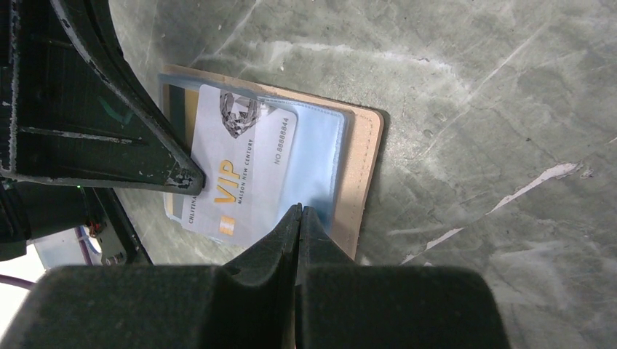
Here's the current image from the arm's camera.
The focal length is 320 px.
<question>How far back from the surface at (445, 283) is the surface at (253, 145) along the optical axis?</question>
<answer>roughly 5.2 inches</answer>
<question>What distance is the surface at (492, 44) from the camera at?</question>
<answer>roughly 3.9 inches</answer>
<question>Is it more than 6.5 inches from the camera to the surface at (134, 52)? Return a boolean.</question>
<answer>true</answer>
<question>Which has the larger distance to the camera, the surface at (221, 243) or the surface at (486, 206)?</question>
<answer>the surface at (221, 243)</answer>
